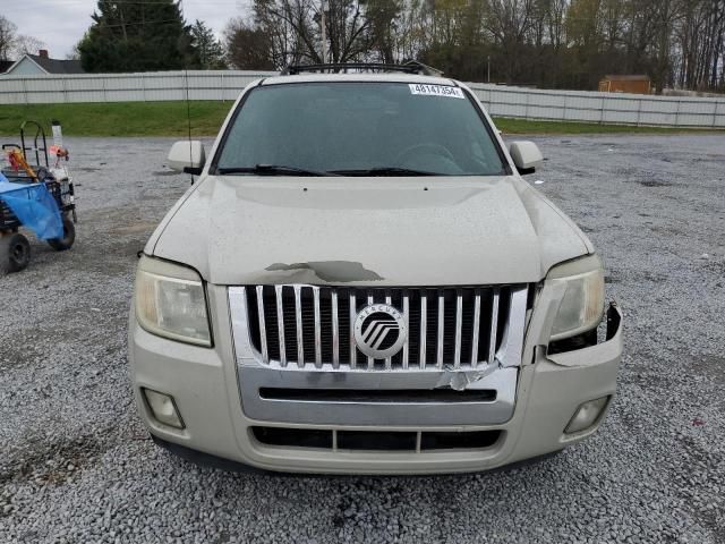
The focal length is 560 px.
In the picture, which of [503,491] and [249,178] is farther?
[249,178]

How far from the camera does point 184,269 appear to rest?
2.08m

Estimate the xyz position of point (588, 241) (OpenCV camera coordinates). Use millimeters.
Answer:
(954, -127, 2344)

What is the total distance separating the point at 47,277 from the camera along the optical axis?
548cm

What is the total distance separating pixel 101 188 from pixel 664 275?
9.47 metres

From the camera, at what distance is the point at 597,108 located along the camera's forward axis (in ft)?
90.6

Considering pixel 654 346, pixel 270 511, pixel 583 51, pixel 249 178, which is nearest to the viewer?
pixel 270 511

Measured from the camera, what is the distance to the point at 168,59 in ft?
151

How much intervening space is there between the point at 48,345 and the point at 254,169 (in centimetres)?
216

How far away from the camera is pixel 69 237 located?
20.9 feet

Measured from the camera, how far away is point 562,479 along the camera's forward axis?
2.54 metres

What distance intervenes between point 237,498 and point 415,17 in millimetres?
58315

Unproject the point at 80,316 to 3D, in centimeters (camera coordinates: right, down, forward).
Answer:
(-225, 36, 445)

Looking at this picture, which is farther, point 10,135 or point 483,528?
point 10,135

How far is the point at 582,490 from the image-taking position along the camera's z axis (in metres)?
2.48

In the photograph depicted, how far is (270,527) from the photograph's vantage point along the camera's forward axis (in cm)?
224

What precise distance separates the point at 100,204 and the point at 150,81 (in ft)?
77.5

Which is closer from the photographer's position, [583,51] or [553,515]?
[553,515]

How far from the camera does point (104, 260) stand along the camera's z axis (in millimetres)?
6023

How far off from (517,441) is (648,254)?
5.10 metres

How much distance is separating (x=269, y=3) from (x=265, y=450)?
51.6 metres

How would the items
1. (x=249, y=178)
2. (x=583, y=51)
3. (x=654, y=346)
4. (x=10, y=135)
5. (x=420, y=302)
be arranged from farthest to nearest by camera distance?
(x=583, y=51) > (x=10, y=135) > (x=654, y=346) > (x=249, y=178) > (x=420, y=302)

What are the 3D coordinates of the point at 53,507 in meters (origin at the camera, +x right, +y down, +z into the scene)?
(-1.30, 0.99, 2.34)
